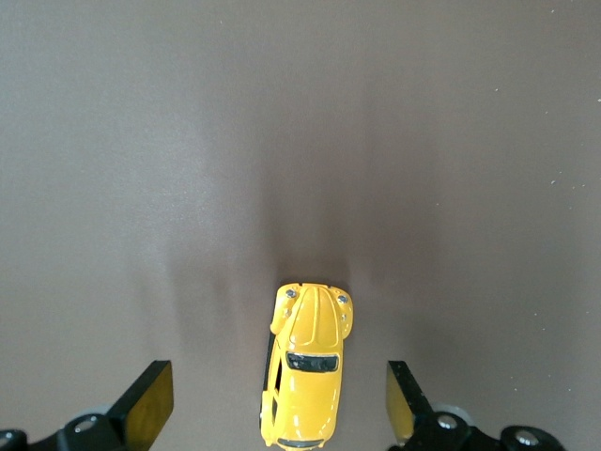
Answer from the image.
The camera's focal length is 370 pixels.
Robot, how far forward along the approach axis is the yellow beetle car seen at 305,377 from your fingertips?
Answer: 1.3 inches.
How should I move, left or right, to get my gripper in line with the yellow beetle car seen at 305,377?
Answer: Right.
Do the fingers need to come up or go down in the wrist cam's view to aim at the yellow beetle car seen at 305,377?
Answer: Down.
